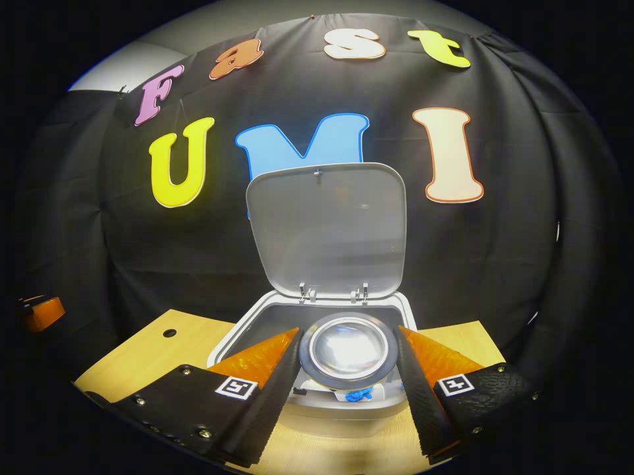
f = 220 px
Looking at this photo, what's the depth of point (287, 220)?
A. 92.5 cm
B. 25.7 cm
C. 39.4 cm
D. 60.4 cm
B. 25.7 cm
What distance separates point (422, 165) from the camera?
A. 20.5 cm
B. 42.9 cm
B. 42.9 cm
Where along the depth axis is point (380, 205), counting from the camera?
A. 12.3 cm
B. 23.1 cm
B. 23.1 cm
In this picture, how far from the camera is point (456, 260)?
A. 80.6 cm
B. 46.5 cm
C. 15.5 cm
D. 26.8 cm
B. 46.5 cm
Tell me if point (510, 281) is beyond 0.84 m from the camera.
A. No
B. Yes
A. No
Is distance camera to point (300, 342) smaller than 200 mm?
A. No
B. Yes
B. Yes
